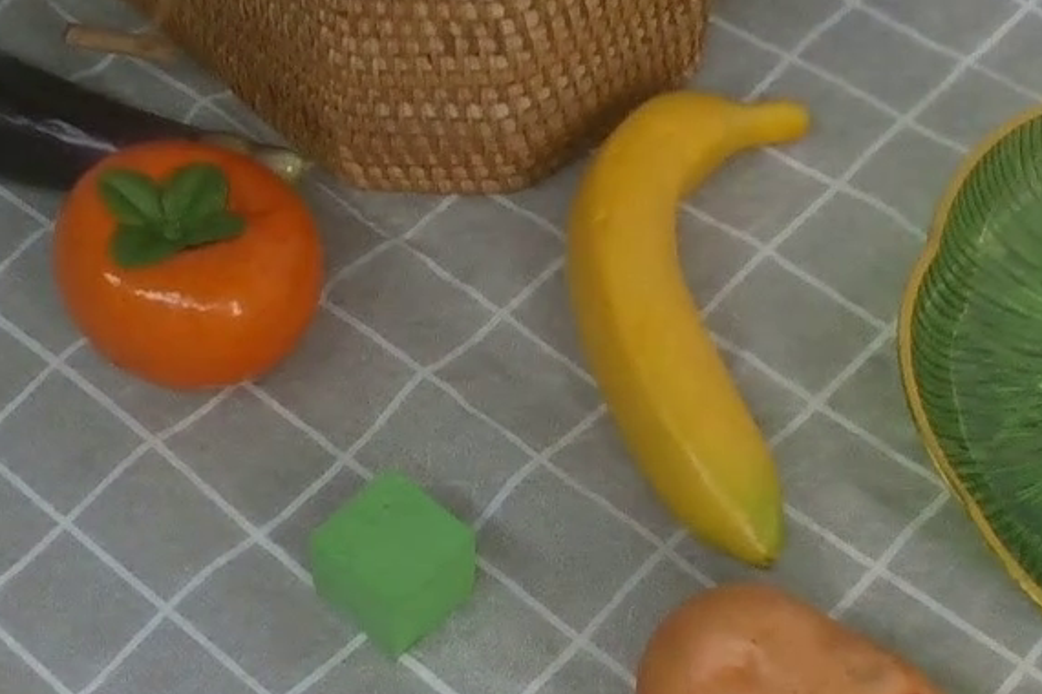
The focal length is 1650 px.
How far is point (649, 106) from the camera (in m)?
0.564
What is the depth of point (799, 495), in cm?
51.1
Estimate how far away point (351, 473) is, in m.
0.527
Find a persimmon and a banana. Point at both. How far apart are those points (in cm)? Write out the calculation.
Persimmon: at (185, 243), depth ≈ 50.7 cm
Banana: at (688, 430), depth ≈ 49.2 cm
Gap in the image plane ≈ 16.1 cm
Depth gap = 50.7 - 49.2 = 1.5 cm
Total distance = √(gap in the image plane² + depth gap²) = √(16.1² + 1.5²) = 16.2 cm
